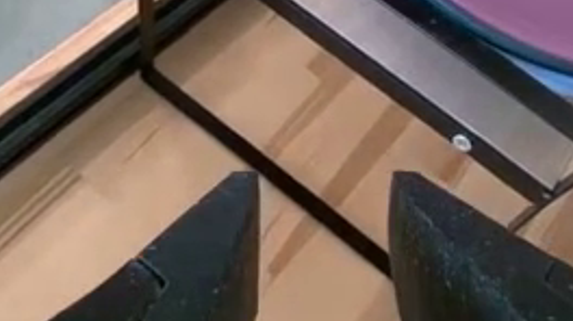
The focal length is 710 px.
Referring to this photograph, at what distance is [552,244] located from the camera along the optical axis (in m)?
0.413

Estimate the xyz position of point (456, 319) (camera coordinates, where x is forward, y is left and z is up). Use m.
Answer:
(0.081, -0.019, -0.018)

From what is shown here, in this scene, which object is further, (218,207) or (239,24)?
(239,24)

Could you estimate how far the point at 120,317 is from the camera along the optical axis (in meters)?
0.063

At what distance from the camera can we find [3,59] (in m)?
1.380

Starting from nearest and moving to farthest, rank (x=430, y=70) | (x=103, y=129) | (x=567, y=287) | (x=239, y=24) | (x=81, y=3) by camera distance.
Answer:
1. (x=567, y=287)
2. (x=430, y=70)
3. (x=103, y=129)
4. (x=239, y=24)
5. (x=81, y=3)

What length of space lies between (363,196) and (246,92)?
0.306 feet

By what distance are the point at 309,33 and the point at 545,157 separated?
0.099 m

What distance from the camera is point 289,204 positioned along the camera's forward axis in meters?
0.393

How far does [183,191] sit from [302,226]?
0.221 ft

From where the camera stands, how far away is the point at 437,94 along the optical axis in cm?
26.0

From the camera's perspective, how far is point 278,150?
408 mm

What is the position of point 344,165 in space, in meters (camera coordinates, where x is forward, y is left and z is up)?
(0.411, -0.033, -0.002)

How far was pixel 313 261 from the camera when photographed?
1.248 ft

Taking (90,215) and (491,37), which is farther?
(90,215)

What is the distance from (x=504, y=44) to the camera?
9.13 inches

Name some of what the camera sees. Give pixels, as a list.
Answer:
- dark crossbar [374, 11]
